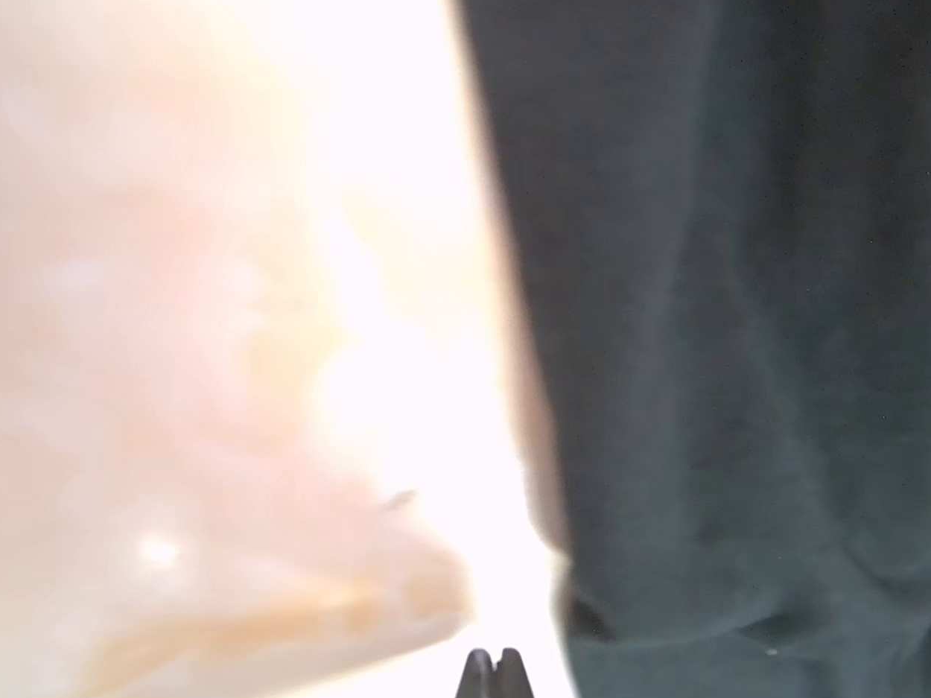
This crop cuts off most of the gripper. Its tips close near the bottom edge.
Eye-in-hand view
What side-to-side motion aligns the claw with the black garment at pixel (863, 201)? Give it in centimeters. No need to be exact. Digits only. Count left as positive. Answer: -7
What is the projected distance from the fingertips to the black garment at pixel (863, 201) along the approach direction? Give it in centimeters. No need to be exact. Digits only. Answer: 4
